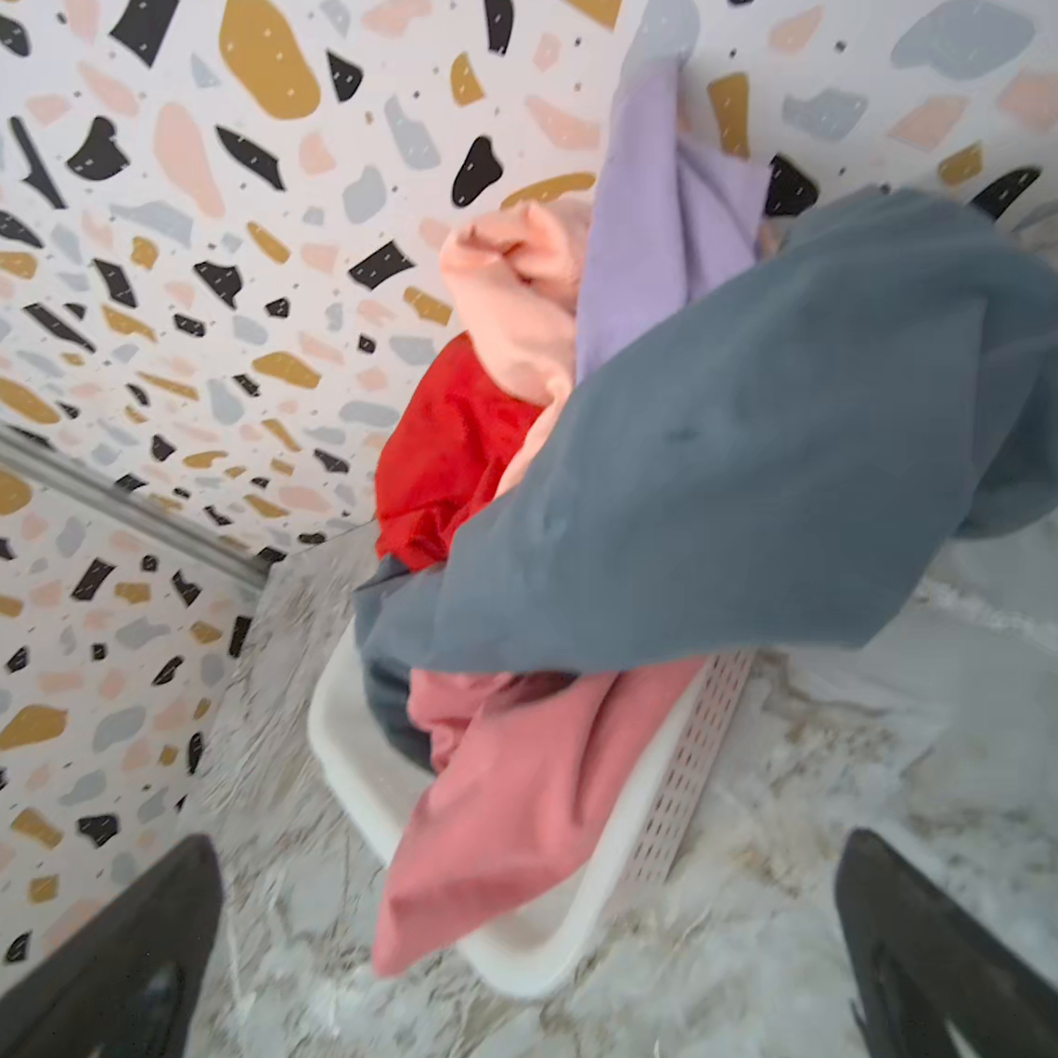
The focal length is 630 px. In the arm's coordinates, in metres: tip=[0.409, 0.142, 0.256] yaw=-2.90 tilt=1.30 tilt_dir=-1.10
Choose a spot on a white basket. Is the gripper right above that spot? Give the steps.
White basket: pixel (527, 948)
Going straight down, the gripper lands at: (940, 1018)
Gap right in the picture ≈ -0.112 m
Gap up in the picture ≈ 0.020 m
Picture right, in the arm's axes = (cos(yaw), sin(yaw)) = (cos(-2.90), sin(-2.90)) = (-0.971, -0.239)
Picture up, in the arm's axes = (-sin(yaw), cos(yaw)) = (0.239, -0.971)
Move = gap right × picture right + gap up × picture up = -0.112 × (-0.971, -0.239) + 0.020 × (0.239, -0.971) = (0.114, 0.007) m
Goal = tip + move = (0.409, 0.142) + (0.114, 0.007) = (0.523, 0.149) m
Length of the move = √(0.114² + 0.007²) = 0.114 m
Lined up (within 0.02 m)? 0.114 ≥ 0.02, so no
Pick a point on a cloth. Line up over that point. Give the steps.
Cloth: pixel (849, 411)
Going straight down, the gripper lands at: (940, 1018)
Gap right in the picture ≈ 0.066 m (measured in the arm's xy plane; from this camera angle, the point appears left of the landing spot)
Gap up in the picture ≈ 0.130 m
Picture right, in the arm's axes = (cos(yaw), sin(yaw)) = (cos(-2.90), sin(-2.90)) = (-0.971, -0.239)
Picture up, in the arm's axes = (-sin(yaw), cos(yaw)) = (0.239, -0.971)
Move = gap right × picture right + gap up × picture up = 0.066 × (-0.971, -0.239) + 0.130 × (0.239, -0.971) = (-0.033, -0.142) m
Goal = tip + move = (0.409, 0.142) + (-0.033, -0.142) = (0.376, 0.000) m
Length of the move = √((-0.033)² + (-0.142)²) = 0.146 m
Already lined up (within 0.02 m)? 0.146 ≥ 0.02, so no
